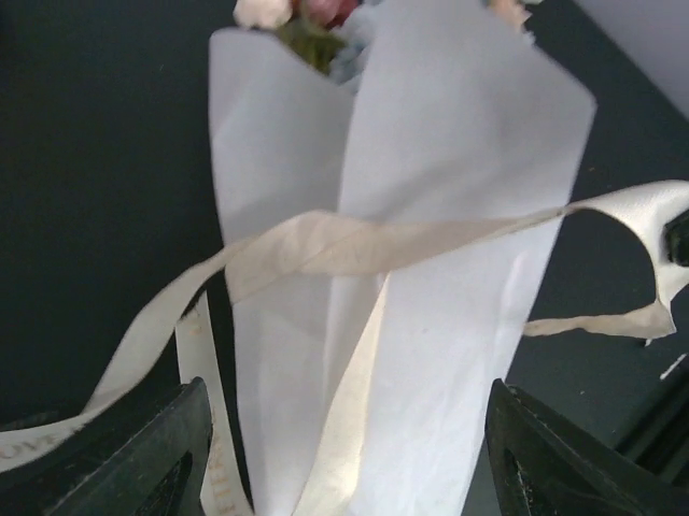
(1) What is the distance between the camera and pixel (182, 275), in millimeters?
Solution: about 278 millimeters
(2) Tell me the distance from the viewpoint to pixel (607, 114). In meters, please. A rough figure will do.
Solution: about 0.51 meters
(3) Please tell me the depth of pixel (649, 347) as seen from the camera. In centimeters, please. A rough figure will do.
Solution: about 37 centimeters
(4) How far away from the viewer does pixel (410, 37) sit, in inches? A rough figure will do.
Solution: about 9 inches
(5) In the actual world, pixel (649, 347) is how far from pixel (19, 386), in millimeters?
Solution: about 476 millimeters
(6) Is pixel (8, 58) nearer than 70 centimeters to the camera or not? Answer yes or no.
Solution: yes
